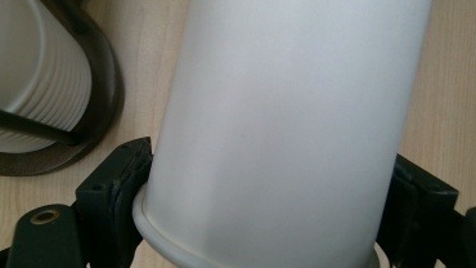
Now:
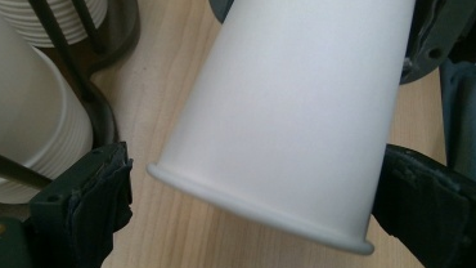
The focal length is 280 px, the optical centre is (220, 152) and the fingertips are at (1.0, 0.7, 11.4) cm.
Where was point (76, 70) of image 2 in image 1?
out of view
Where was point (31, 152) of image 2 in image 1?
[13, 95]
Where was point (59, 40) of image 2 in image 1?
out of view
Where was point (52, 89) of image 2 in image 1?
[29, 24]
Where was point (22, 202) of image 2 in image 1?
[26, 151]
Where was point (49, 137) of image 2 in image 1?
[32, 76]
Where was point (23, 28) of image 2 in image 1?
out of view
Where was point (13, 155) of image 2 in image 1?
out of view
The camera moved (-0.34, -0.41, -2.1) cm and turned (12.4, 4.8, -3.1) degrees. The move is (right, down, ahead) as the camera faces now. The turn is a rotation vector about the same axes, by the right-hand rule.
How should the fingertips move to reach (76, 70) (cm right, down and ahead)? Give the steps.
In image 1: out of view, so can't triangulate
Depth ≈ 15.6 cm
Right of the camera = (x - centre x) * depth / focal length = (76 - 220) * 15.6 / 280 = -8.0 cm
Down from the camera = (y - centre y) * depth / focal length = (70 - 152) * 15.6 / 280 = -4.6 cm
From the fingertips = (right, down, depth) - fingertips = (-8.0, -4.6, 15.6) - (1.0, 0.7, 11.4) = (-9.0, -5.3, 4.2) cm
Would the fingertips close on that exact spot? no
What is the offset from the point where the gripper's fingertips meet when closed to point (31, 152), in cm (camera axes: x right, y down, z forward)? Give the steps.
In image 1: (13, 95)
Lens distortion: small
Corrected for the turn = (13, 95) rotated by (-12.4, -4.8, 3.1) degrees = (-18, 142)
Parallax in x = -18 - 31 = -49 px
Pixels from centre = -18 - 220 = -238 px
Depth = (focal length * move right - pixels from centre * move ahead) / parallax = (280 * (-0.34) - (-238) * (-2.1)) / (-49) = (-95.2 - 499.8) / (-49) = -595 / (-49) = 12.1 cm
Right of the camera = (x - centre x) * depth / focal length = (31 - 220) * 12.1 / 280 = -8.2 cm
Down from the camera = (y - centre y) * depth / focal length = (152 - 152) * 12.1 / 280 = 0.0 cm
From the fingertips = (right, down, depth) - fingertips = (-8.2, 0.0, 12.1) - (1.0, 0.7, 11.4) = (-9.2, -0.7, 0.7) cm
Would the fingertips close on that exact spot? no
